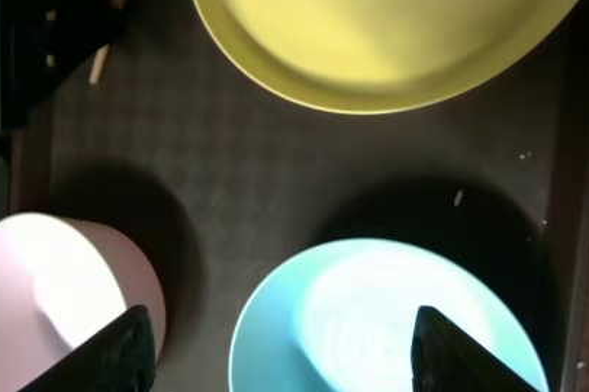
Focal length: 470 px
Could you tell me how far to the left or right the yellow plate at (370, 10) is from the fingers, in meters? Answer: Approximately 0.042 m right.
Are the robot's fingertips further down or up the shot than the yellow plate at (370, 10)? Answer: The robot's fingertips are further down in the shot.
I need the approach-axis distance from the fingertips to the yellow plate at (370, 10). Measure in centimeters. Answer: Something like 15.5 cm.
